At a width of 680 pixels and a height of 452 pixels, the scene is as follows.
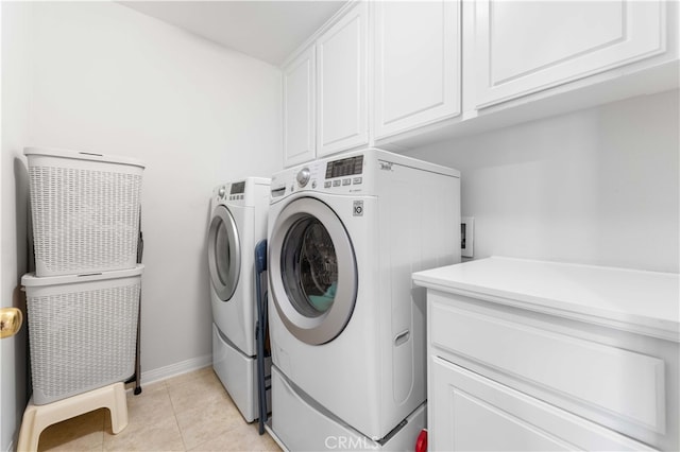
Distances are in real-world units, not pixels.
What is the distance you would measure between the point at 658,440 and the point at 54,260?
197 centimetres

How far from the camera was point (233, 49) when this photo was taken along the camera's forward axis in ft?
7.04

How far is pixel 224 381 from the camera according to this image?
1706 millimetres

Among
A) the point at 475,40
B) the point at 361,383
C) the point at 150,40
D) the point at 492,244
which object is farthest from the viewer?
the point at 150,40

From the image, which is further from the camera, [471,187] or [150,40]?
[150,40]

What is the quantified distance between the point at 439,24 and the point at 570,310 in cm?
119

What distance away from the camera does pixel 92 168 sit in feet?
4.18

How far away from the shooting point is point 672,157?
90 cm

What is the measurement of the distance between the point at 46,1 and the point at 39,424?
2.11 metres

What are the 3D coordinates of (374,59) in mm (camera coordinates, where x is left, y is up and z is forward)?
(-183, 882, 1483)

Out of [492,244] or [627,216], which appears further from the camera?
[492,244]

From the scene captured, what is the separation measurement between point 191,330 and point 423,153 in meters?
1.96

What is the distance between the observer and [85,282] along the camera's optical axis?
4.20 ft

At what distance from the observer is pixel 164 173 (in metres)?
1.86

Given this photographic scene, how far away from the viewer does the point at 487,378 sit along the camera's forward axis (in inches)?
29.7

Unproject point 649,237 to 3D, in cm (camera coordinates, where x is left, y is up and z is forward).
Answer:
(-104, -4, 94)

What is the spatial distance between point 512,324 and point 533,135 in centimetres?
91

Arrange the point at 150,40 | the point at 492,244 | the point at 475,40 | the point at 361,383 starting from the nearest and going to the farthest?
the point at 361,383 → the point at 475,40 → the point at 492,244 → the point at 150,40

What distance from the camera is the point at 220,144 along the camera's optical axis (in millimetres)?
2100

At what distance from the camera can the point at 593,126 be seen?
3.46 feet

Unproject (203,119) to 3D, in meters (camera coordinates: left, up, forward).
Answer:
(0.99, 0.77, 2.02)

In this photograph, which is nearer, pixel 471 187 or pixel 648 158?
pixel 648 158

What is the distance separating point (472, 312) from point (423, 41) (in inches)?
45.6
